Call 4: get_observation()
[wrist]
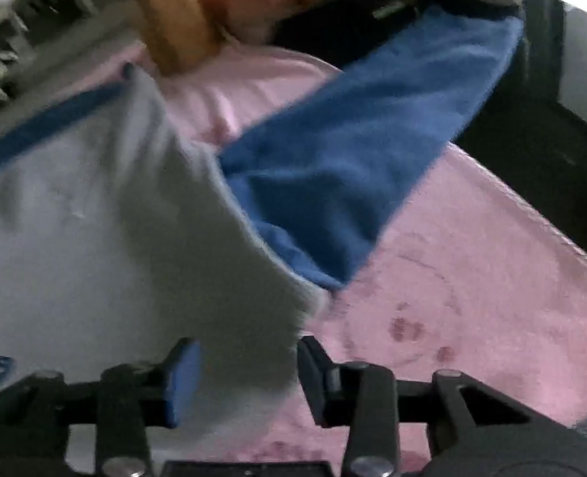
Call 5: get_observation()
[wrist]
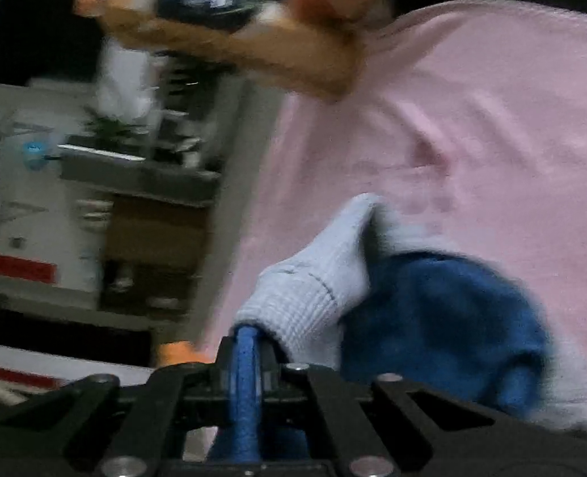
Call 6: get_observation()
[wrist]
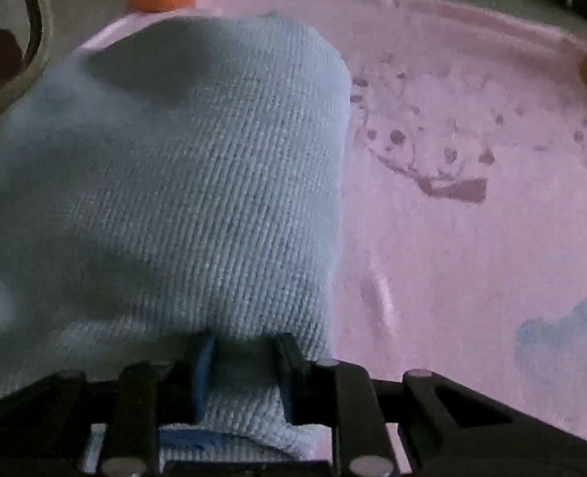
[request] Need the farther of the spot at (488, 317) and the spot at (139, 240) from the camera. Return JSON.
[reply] {"result": "spot at (488, 317)"}
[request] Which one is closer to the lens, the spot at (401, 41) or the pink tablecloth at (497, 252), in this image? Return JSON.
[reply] {"result": "pink tablecloth at (497, 252)"}
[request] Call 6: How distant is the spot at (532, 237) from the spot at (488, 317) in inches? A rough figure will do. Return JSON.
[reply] {"result_in": 3}
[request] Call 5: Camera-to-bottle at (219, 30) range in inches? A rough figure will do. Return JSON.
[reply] {"result_in": 14}
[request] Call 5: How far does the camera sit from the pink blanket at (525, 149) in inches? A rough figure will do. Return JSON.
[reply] {"result_in": 8}
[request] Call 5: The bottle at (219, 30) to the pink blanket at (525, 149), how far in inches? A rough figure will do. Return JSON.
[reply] {"result_in": 11}
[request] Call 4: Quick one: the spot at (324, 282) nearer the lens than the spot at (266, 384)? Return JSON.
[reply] {"result": false}
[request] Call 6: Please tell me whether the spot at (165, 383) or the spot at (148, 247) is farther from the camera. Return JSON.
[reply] {"result": "spot at (148, 247)"}
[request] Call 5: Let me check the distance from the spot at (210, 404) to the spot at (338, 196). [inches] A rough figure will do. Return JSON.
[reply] {"result_in": 13}
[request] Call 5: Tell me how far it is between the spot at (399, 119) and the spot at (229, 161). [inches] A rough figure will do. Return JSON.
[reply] {"result_in": 81}
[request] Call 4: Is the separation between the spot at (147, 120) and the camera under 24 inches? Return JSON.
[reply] {"result": true}
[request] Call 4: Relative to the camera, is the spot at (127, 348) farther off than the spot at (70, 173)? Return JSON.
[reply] {"result": false}
